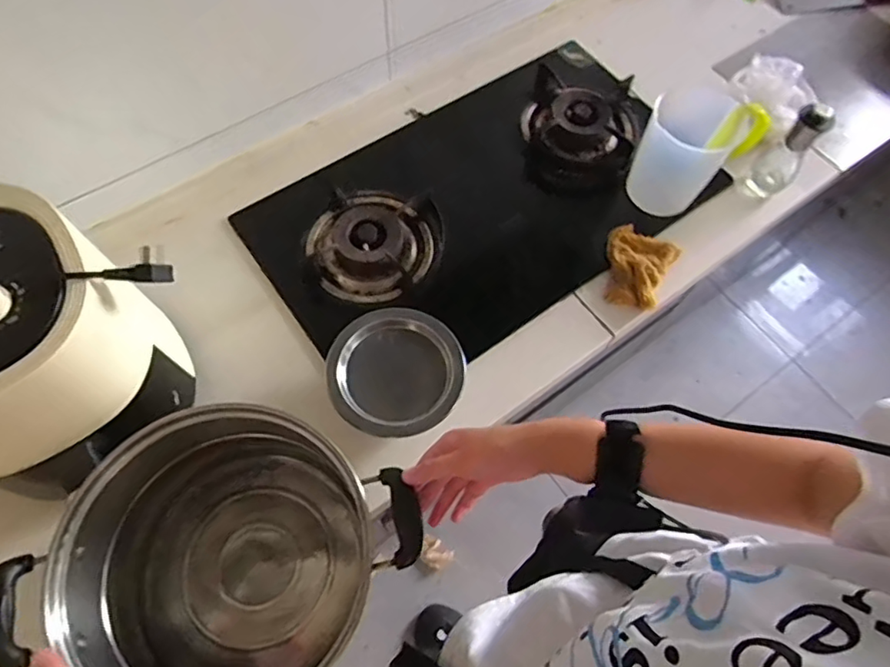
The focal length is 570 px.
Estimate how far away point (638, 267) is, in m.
0.800
